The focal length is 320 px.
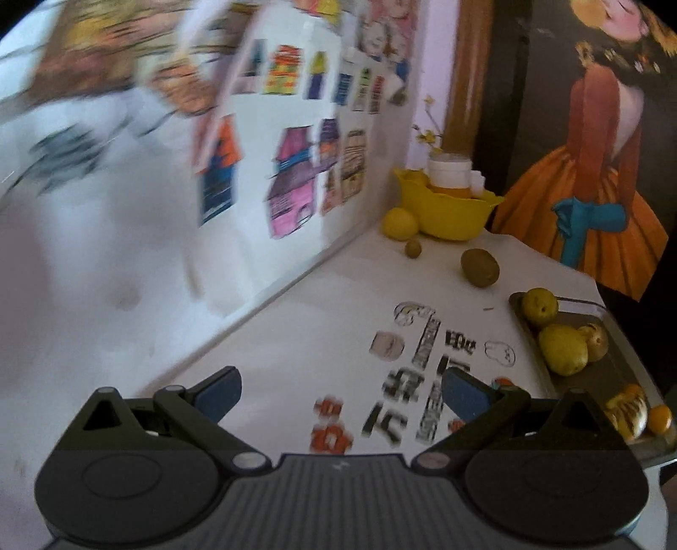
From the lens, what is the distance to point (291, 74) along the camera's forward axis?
0.719 ft

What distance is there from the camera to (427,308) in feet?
1.221

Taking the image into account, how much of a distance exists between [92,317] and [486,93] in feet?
3.081

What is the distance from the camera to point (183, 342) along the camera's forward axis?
237mm

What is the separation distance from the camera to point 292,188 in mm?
298

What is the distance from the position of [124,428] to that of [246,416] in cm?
16.6

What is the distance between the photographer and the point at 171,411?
78mm

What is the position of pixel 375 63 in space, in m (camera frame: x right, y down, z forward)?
(0.046, -0.316, 0.344)

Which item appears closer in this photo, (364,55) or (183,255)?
(183,255)

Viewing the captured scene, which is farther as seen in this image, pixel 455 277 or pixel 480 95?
pixel 480 95

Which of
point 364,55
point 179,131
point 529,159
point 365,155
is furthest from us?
point 529,159

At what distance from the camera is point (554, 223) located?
0.736m

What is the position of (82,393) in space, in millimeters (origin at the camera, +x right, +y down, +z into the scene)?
(-176, 68, 150)

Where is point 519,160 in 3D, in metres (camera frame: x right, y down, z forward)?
(0.495, -0.367, 0.710)

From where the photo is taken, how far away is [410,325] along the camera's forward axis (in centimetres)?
34.0

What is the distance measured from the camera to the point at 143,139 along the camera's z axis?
0.143 metres

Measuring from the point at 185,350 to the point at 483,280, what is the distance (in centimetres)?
38.4

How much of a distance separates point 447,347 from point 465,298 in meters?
0.113

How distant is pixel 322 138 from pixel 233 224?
145mm

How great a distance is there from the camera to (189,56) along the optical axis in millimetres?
139

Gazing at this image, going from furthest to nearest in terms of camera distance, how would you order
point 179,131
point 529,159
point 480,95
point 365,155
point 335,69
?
point 529,159, point 480,95, point 365,155, point 335,69, point 179,131

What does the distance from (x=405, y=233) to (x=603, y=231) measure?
0.676m

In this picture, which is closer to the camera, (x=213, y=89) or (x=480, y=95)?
(x=213, y=89)
